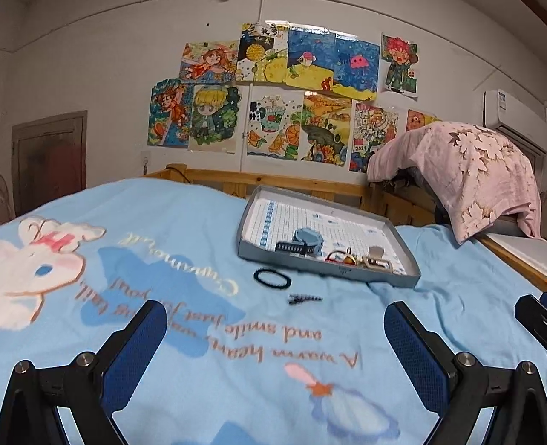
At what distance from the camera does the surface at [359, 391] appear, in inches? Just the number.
8.0
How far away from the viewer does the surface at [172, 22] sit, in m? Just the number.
1.077
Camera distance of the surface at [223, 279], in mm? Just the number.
376
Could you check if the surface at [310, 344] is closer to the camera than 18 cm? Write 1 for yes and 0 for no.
0
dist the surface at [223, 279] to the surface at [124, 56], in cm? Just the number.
151.5
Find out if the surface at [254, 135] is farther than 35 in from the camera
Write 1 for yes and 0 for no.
1
